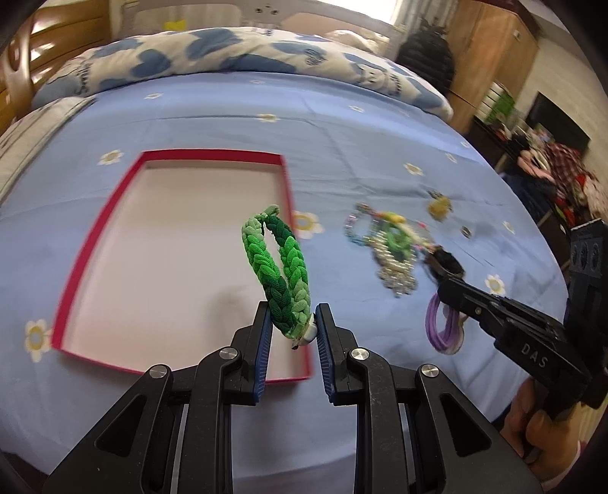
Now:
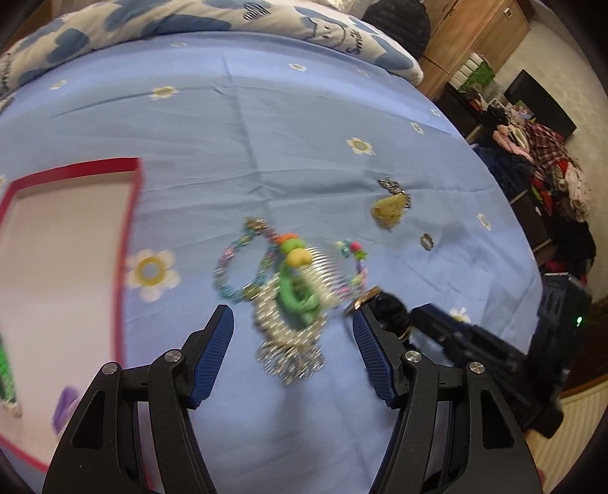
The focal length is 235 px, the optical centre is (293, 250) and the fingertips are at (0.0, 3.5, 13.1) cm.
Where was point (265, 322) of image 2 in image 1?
[381, 255]
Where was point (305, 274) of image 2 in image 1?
[401, 228]
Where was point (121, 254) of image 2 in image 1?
[288, 210]
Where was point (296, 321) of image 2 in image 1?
[399, 256]
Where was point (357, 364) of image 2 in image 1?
[434, 291]
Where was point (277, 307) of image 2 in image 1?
[386, 248]
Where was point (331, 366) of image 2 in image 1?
[420, 289]
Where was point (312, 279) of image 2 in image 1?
[406, 232]
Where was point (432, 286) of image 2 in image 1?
[473, 258]
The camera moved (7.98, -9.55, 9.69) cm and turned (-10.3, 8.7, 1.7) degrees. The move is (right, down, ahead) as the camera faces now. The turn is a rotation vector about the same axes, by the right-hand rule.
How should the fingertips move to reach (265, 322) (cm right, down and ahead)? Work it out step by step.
In image 1: (381, 255)
Lens distortion: small
Without the rotation = (381, 255) rotated by (10.3, -8.7, -1.7) degrees = (342, 211)
Parallax in y = 211 − 322 = -111 px
Pixels from centre = 211 − 250 = -39 px
Depth = (focal length × move down − pixels from centre × move ahead) / parallax = (235 × (-9.55) − (-39) × 9.69) / (-111) = (-2244.25 − (-377.91)) / (-111) = -1866.34 / (-111) = 16.8 cm
Right of the camera ≈ -2.1 cm
Down from the camera ≈ 5.3 cm
From the fingertips = (right, down, depth) − fingertips = (-2.1, 5.3, 16.8) − (0.0, 3.5, 13.1) = (-2.1, 1.8, 3.7) cm
Would the fingertips close on that exact spot? no
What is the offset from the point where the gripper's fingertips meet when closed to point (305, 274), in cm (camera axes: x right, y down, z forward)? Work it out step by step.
In image 1: (401, 228)
Lens distortion: small
Without the rotation = (401, 228) rotated by (10.3, -8.7, -1.7) degrees = (362, 184)
Parallax in y = 184 − 274 = -90 px
Pixels from centre = 184 − 250 = -66 px
Depth = (focal length × move down − pixels from centre × move ahead) / parallax = (235 × (-9.55) − (-66) × 9.69) / (-90) = (-2244.25 − (-639.54)) / (-90) = -1604.71 / (-90) = 17.8 cm
Right of the camera = (x − centre x) × depth / focal length = (305 − 293) × 17.8 / 235 = 0.9 cm
Down from the camera = (y − centre y) × depth / focal length = (274 − 250) × 17.8 / 235 = 1.8 cm
From the fingertips = (right, down, depth) − fingertips = (0.9, 1.8, 17.8) − (0.0, 3.5, 13.1) = (0.9, -1.7, 4.7) cm
Would the fingertips close on that exact spot? no
